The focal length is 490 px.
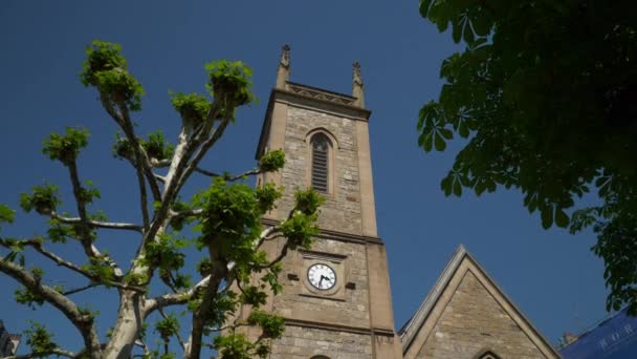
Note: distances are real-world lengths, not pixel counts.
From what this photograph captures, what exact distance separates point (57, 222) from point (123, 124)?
2009 millimetres

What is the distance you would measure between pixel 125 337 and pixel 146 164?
3134mm

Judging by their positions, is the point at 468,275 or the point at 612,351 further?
the point at 612,351

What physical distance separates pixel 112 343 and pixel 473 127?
576 centimetres

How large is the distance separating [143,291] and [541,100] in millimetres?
6032

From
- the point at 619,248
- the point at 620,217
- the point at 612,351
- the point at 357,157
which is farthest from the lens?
the point at 612,351

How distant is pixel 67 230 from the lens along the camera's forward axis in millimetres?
8508

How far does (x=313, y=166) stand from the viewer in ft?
65.5

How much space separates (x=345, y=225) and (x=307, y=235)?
8999mm

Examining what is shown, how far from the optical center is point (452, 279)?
16.9 m

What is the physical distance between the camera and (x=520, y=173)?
4195 mm

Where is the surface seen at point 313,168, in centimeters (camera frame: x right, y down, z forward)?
(-19, -45, 1988)

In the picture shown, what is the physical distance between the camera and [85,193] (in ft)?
30.1

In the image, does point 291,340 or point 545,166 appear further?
point 291,340

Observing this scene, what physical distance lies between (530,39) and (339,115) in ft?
62.1

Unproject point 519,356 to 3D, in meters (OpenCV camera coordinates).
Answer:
(6.39, 5.63, 15.63)

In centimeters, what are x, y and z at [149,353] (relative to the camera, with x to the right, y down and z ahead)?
(-342, 350, 991)

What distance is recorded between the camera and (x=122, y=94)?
8.48 meters

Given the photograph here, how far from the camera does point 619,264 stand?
703cm

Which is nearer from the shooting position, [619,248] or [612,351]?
[619,248]

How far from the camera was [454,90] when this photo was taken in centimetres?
442

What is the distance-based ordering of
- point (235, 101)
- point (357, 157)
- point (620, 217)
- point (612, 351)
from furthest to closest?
point (612, 351), point (357, 157), point (235, 101), point (620, 217)

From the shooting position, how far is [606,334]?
2575cm
